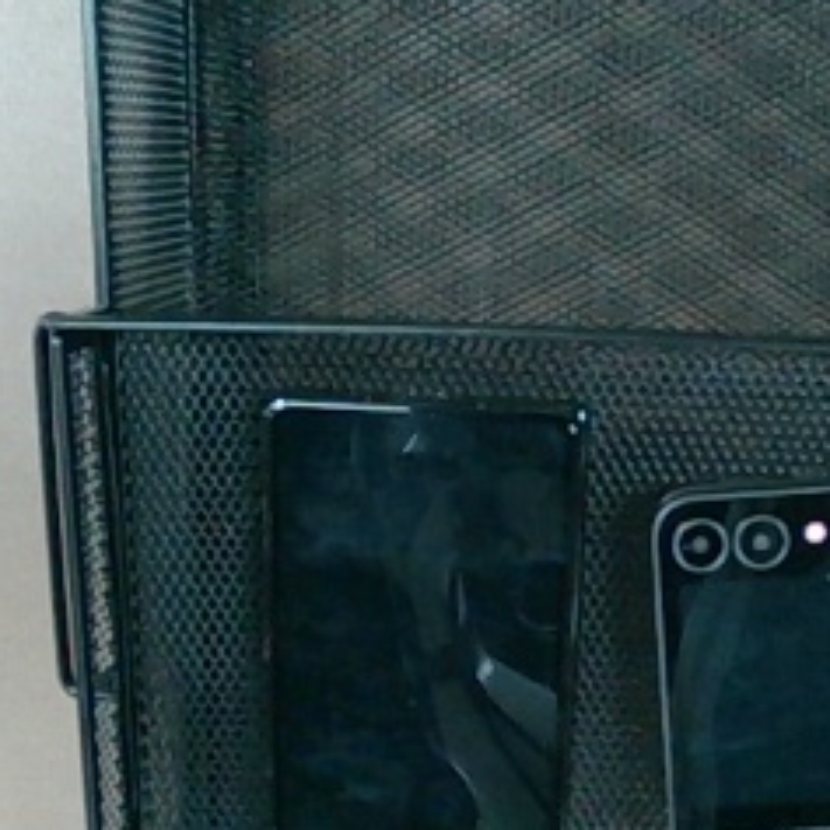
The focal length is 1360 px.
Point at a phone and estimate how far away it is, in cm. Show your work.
Position in the image: (418, 520)
Opposite edges: (276, 713), (566, 719)
Size in pixels = √((566 - 276)² + (719 - 713)²) = 290 px
Real size ≈ 6.6 cm
Distance from the camera = focal length · real size / size in pixels = 1360 · 6.6 / 290 = 31.0 cm
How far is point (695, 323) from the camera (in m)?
0.419
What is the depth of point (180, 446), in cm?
31.9
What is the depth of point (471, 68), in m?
0.400
